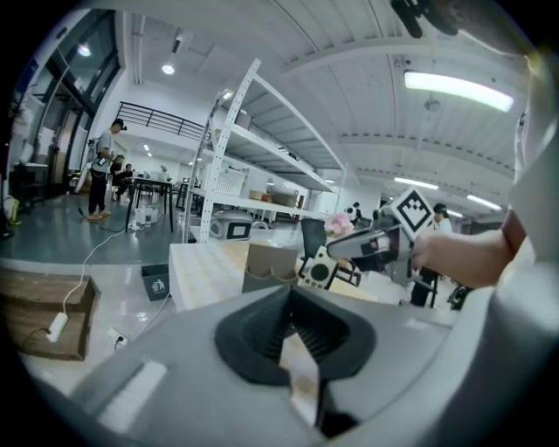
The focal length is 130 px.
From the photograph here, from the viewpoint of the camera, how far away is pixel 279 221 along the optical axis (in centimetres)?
472.8

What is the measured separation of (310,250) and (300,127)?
1194 millimetres

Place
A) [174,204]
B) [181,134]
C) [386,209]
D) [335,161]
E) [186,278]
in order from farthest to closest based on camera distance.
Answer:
1. [181,134]
2. [174,204]
3. [335,161]
4. [186,278]
5. [386,209]

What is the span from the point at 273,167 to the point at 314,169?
1250mm

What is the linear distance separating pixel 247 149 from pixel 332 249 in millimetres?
1096

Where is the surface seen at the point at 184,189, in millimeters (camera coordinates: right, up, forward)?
(-2756, 908, 3041)

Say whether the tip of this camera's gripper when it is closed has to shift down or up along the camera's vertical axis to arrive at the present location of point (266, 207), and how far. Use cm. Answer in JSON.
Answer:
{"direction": "up", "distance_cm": 16.6}

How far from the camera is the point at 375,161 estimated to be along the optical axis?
3232 mm

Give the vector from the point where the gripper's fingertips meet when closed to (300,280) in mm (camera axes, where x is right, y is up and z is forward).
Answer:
(54, -198, 424)

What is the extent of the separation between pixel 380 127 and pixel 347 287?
2.862 meters

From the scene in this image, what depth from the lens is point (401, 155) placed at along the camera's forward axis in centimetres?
236.9

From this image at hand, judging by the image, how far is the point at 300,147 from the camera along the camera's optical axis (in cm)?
160.8

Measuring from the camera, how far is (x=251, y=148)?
954 millimetres

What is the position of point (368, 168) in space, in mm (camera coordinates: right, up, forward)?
(2806, 1810, 3875)

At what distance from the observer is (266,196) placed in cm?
152.0

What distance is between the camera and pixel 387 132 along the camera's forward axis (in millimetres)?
1858

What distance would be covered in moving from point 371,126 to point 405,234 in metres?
2.910

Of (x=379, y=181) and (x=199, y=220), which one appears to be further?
(x=379, y=181)

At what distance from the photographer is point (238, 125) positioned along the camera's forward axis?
64.0 cm

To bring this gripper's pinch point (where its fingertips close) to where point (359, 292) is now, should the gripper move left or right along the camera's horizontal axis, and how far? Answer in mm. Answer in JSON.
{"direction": "right", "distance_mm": 321}

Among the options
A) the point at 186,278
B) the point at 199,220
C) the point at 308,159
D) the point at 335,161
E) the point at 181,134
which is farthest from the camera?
the point at 181,134

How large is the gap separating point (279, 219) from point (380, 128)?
390.5 cm

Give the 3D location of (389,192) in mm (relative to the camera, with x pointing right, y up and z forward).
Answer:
(4166, 1182, 4390)

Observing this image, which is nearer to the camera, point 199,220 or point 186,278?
point 186,278

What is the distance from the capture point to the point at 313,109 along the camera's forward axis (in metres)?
1.891

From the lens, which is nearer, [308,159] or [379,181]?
[308,159]

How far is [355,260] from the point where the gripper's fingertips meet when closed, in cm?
17.9
